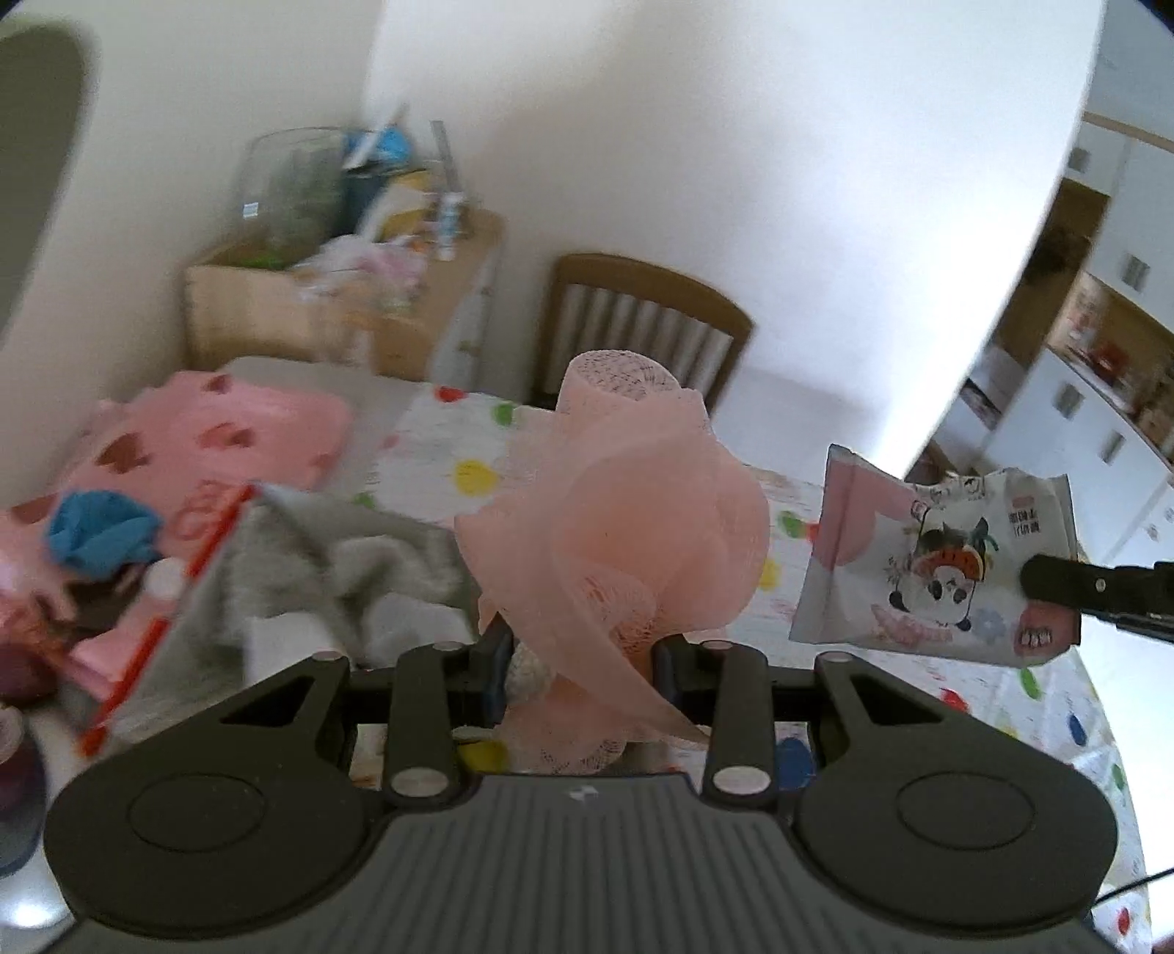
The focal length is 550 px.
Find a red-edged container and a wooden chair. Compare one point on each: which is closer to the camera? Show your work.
Red-edged container: at (331, 580), depth ≈ 31.4 cm
Wooden chair: at (646, 323), depth ≈ 120.0 cm
Comparison: 31.4 < 120.0
Closer: red-edged container
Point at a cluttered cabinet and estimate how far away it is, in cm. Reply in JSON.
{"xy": [345, 287], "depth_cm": 51.6}
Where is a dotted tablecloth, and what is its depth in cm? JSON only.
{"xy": [456, 448], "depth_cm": 54.0}
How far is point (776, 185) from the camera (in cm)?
100.6
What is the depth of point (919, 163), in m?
0.918
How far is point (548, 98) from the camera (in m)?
0.903
